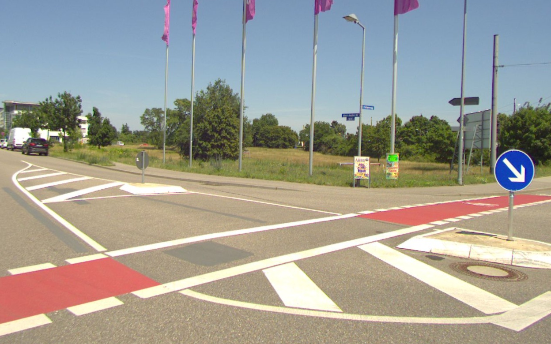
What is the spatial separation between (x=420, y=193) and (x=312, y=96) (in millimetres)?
7683

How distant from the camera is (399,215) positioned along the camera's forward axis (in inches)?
402

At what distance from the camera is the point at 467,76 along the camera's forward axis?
21.0m

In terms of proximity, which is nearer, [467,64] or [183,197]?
[183,197]

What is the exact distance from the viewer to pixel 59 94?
3854 centimetres

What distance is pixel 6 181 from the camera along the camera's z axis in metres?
15.0

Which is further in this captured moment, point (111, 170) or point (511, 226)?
point (111, 170)

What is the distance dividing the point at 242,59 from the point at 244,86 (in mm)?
1373

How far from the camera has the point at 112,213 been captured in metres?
9.06

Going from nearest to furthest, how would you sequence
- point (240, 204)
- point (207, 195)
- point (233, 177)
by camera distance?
1. point (240, 204)
2. point (207, 195)
3. point (233, 177)

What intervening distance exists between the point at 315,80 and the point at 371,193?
8.15m

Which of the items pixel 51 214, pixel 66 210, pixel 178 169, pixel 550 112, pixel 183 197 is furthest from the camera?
pixel 550 112

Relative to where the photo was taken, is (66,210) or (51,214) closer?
(51,214)

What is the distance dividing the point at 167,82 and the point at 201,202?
1925cm

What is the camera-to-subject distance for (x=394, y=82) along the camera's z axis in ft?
71.0

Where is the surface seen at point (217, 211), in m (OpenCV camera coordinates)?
(-1.32, 0.84, 9.81)

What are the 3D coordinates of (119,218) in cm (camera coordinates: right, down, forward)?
(-309, 89, 846)

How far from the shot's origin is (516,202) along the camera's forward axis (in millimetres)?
14536

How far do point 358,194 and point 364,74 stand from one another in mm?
5691

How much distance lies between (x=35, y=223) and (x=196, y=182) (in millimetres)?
10017

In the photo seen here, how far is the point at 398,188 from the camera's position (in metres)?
18.4

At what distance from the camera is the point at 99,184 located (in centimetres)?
1478

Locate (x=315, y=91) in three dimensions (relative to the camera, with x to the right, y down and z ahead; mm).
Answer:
(1916, -3888, 22054)
